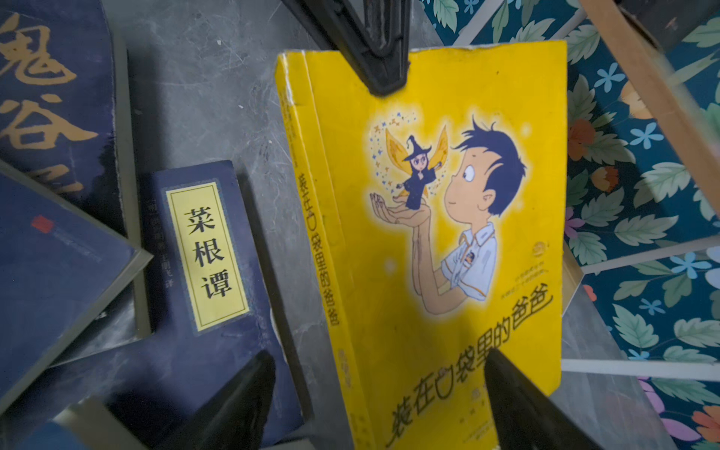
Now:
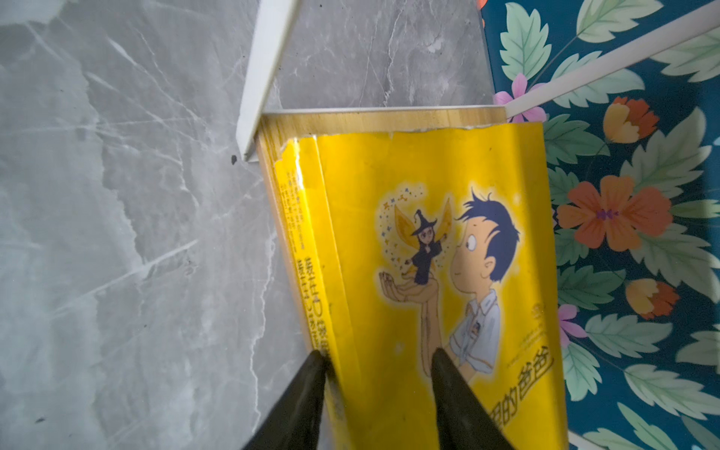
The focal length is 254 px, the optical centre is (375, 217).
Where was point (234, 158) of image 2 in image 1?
hidden
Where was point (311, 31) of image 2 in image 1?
hidden
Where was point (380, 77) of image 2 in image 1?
hidden
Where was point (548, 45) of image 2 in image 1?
hidden
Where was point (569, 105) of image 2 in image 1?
hidden
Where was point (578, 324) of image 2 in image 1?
[577, 217]
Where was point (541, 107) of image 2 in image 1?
hidden
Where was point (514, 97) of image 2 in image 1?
hidden
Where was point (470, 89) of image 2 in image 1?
hidden
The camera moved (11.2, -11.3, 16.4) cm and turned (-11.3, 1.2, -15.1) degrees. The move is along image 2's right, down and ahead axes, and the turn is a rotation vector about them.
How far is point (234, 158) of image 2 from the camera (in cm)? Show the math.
In image 1: hidden, so can't triangulate
Estimated depth ≈ 13.2 cm
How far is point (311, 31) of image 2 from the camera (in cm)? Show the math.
In image 1: hidden, so can't triangulate
Estimated depth ≈ 15.9 cm
